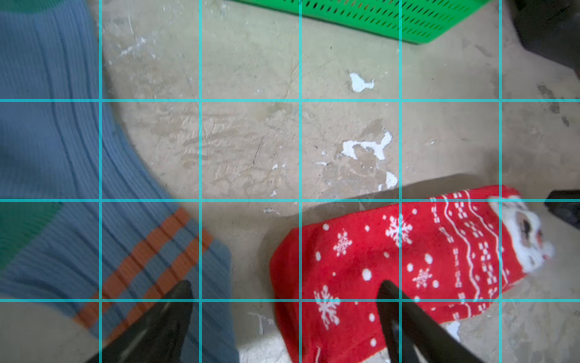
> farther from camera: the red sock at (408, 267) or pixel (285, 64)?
Pixel (285, 64).
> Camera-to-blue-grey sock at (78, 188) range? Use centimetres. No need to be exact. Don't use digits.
Eleven centimetres.
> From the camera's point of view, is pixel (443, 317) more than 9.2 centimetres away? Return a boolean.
True
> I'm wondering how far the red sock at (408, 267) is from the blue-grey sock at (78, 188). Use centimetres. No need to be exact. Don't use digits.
Twenty-one centimetres.
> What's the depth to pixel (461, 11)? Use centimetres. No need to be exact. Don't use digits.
Twenty-one centimetres.
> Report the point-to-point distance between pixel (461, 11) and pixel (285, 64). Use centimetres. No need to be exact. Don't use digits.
Nineteen centimetres.
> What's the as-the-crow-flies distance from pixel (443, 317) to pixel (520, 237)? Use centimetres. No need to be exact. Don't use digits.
Nine centimetres.
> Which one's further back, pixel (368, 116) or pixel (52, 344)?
Pixel (368, 116).
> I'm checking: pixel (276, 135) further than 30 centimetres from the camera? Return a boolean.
False
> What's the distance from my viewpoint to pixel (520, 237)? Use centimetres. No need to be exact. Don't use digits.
Sixteen centimetres.
